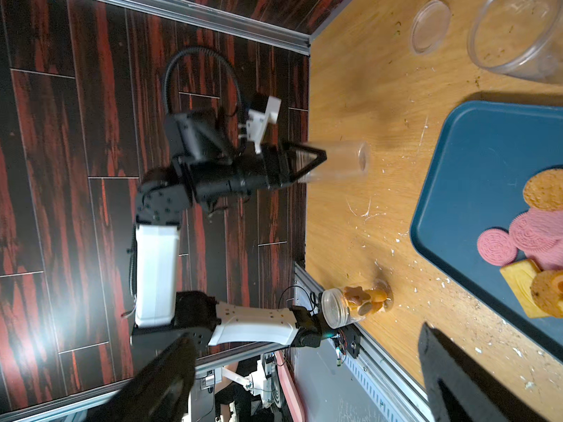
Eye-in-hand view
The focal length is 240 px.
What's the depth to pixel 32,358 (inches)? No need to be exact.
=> approx. 29 inches
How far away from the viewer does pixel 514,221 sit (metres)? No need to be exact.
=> approx. 0.25 metres
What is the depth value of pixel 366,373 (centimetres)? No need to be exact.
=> approx. 53 centimetres
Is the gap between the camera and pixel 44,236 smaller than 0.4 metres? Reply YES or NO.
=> NO
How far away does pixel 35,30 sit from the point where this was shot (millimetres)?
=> approx. 622 millimetres
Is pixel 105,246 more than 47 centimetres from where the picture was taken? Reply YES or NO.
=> YES
